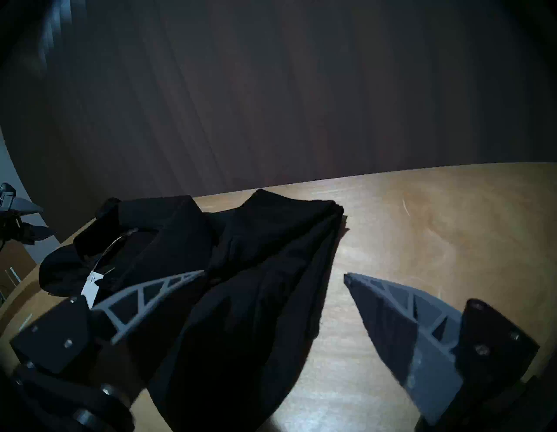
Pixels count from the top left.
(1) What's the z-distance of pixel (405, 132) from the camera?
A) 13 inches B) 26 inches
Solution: B) 26 inches
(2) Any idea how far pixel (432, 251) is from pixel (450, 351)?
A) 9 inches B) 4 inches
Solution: B) 4 inches
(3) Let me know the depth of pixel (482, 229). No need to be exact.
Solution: 5 inches
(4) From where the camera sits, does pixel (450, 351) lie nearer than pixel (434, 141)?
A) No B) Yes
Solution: B) Yes
